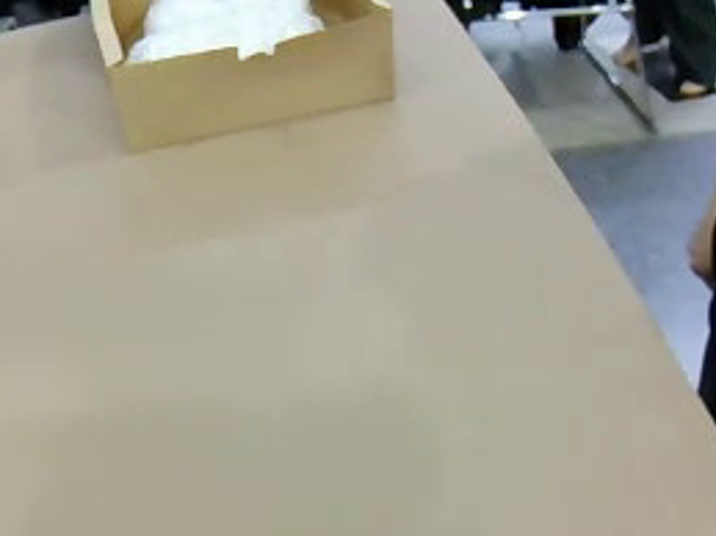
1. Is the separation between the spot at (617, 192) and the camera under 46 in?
No.
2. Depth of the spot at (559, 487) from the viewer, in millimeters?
559 mm.
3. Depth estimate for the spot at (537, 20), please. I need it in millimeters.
2968 mm.
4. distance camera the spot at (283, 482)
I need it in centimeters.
56.9 cm.
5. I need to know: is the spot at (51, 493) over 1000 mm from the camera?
No.
